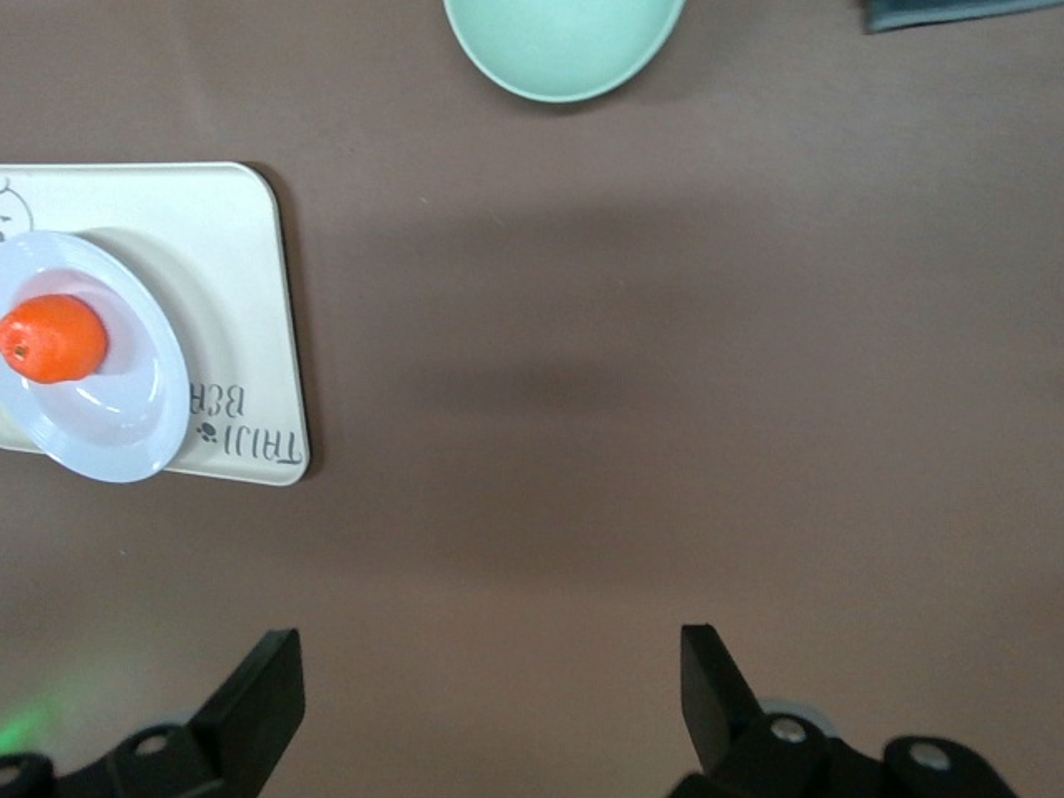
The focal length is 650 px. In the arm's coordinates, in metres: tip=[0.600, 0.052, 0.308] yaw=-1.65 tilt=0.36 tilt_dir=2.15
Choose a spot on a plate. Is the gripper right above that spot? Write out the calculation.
Plate: pixel (552, 50)
Where the gripper would land: (645, 346)
Offset right in the image ≈ -0.063 m
Offset up in the image ≈ 0.184 m
Image right, in the arm's axes = (cos(yaw), sin(yaw)) = (cos(-1.65), sin(-1.65)) = (-0.079, -0.997)
Image up, in the arm's axes = (-sin(yaw), cos(yaw)) = (0.997, -0.079)
Move = offset right × image right + offset up × image up = -0.063 × (-0.079, -0.997) + 0.184 × (0.997, -0.079) = (0.188, 0.048) m
Goal = tip + move = (0.600, 0.052) + (0.188, 0.048) = (0.788, 0.100) m
Distance to move = √(0.188² + 0.048²) = 0.194 m
Lined up (within 0.02 m)? 0.194 ≥ 0.02, so no
